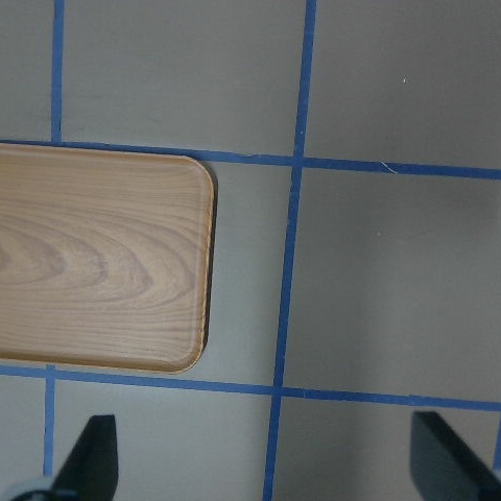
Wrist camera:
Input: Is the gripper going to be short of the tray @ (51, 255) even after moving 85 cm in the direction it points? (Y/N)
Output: N
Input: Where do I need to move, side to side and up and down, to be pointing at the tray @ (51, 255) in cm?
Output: 19 cm to the left, then 2 cm up
